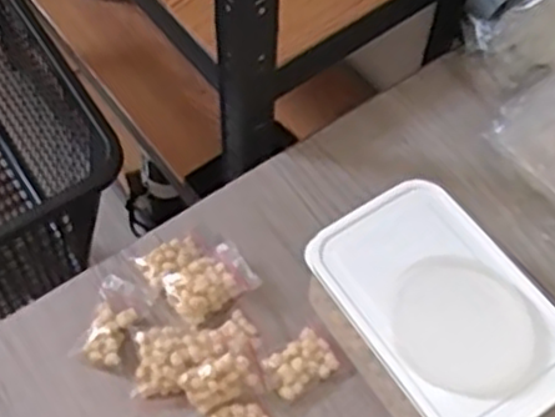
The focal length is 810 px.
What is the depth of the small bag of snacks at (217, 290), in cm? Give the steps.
Opposite edges: (172, 309), (243, 259)
Physical size ≈ 7.6 cm
Apparent size = sqrt((243 - 172)^2 + (309 - 259)^2) = 87 px
Depth = focal length * physical size / apparent size = 810 * 7.6 / 87 = 70.8 cm
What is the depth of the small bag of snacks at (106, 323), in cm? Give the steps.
Opposite edges: (129, 281), (98, 369)
Physical size ≈ 8.1 cm
Apparent size = sqrt((129 - 98)^2 + (369 - 281)^2) = 93 px
Depth = focal length * physical size / apparent size = 810 * 8.1 / 93 = 70.5 cm
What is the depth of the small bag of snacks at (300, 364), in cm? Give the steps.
Opposite edges: (269, 387), (329, 343)
Physical size ≈ 6.2 cm
Apparent size = sqrt((329 - 269)^2 + (387 - 343)^2) = 74 px
Depth = focal length * physical size / apparent size = 810 * 6.2 / 74 = 67.9 cm
